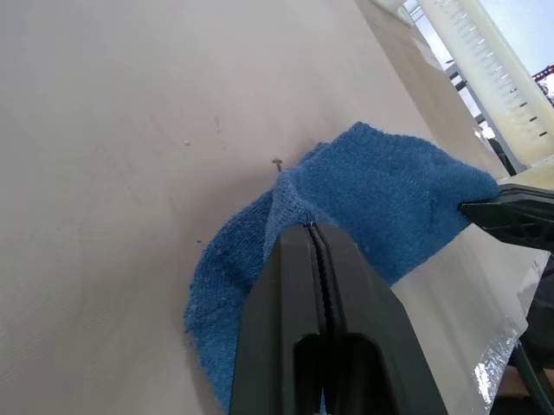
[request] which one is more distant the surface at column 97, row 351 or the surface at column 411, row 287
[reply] It would be the surface at column 411, row 287.
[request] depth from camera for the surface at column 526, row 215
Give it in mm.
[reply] It's roughly 179 millimetres from the lens.
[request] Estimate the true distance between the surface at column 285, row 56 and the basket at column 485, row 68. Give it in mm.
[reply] approx 259 millimetres
